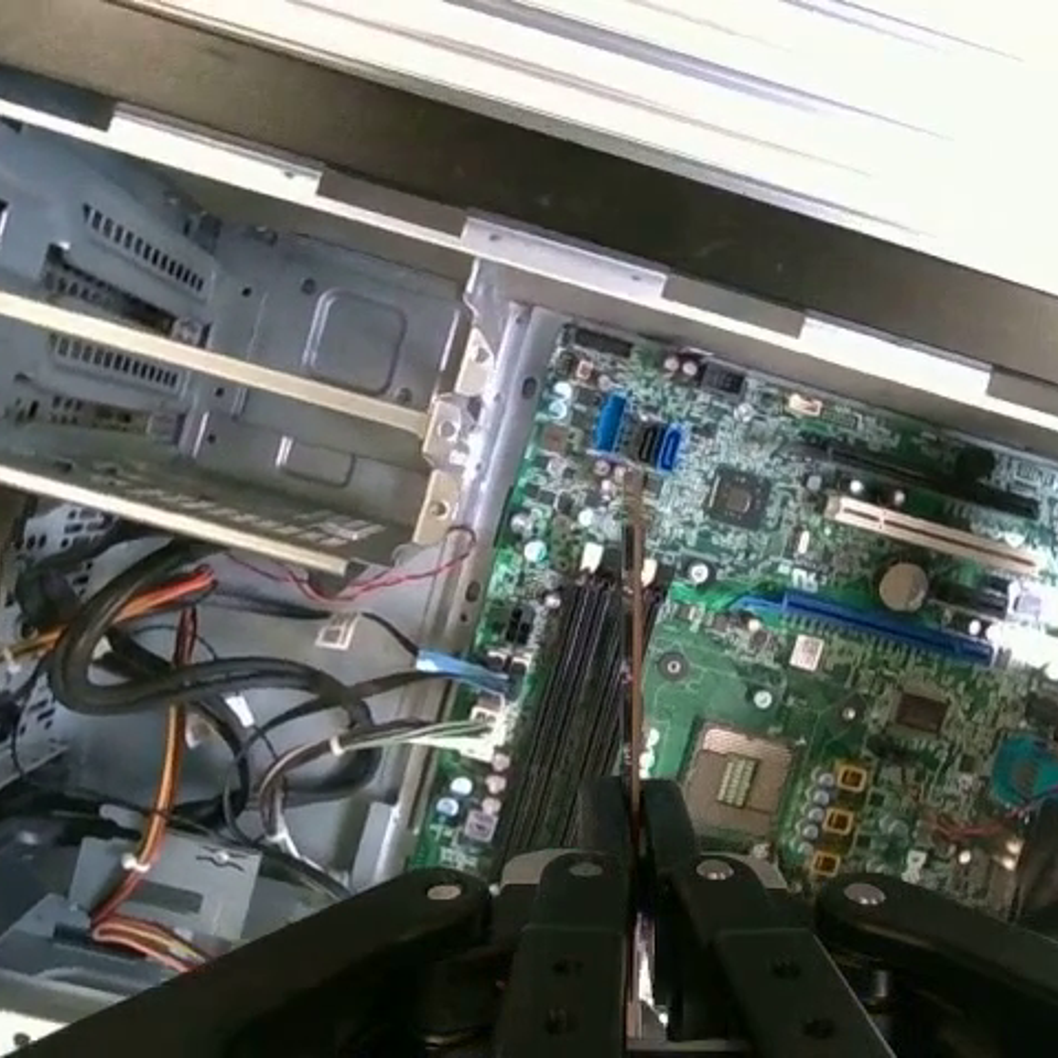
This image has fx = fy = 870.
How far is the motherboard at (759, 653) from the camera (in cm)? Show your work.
Real span ≈ 23.8 cm
Edge pixels: (486, 590), (1053, 722)
Span in pixels = √((1053 − 486)² + (722 − 590)²) = 582 px
Distance = focal length × real span ÷ span in pixels = 870 × 23.8 ÷ 582 = 35.6 cm
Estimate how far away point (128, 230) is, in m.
0.259
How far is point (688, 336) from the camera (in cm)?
31.3
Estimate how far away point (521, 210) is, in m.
0.181
